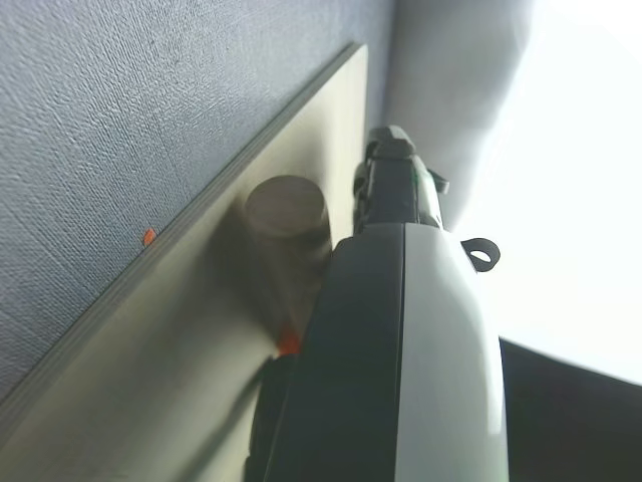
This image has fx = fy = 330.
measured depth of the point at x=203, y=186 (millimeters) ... 102
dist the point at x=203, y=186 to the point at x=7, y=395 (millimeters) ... 67
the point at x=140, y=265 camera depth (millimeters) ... 88
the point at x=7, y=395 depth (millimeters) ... 65
